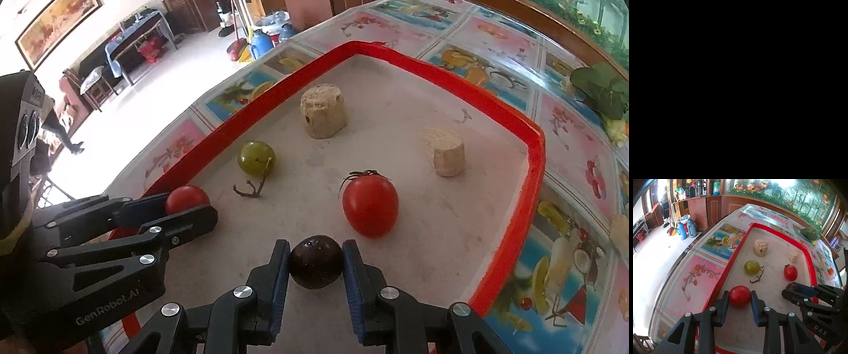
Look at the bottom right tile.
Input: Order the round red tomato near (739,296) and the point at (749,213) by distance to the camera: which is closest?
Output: The round red tomato near (739,296)
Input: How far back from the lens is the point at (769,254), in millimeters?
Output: Roughly 186 millimeters
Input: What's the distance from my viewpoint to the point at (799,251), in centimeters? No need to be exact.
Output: Roughly 21 centimeters
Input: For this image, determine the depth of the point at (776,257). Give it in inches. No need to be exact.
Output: Roughly 7 inches
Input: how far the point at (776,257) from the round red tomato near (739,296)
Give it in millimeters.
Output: Roughly 141 millimeters
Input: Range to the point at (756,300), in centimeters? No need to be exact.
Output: Roughly 9 centimeters
